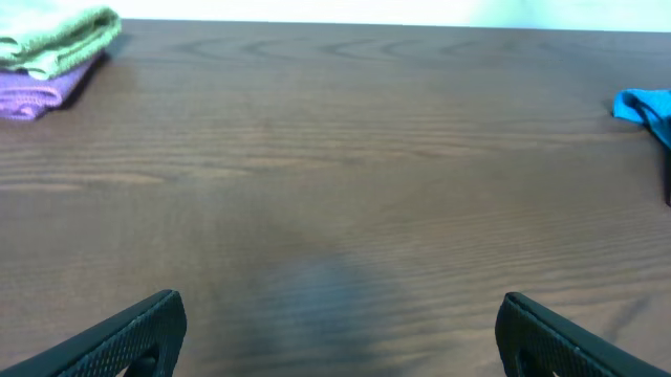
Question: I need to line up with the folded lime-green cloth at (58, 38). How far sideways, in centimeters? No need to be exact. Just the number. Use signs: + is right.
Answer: -28

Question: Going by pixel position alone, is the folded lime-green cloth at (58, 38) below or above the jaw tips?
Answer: above

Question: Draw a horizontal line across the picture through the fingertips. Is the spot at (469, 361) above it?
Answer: no

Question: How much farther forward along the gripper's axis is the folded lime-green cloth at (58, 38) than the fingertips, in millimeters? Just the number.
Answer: 296

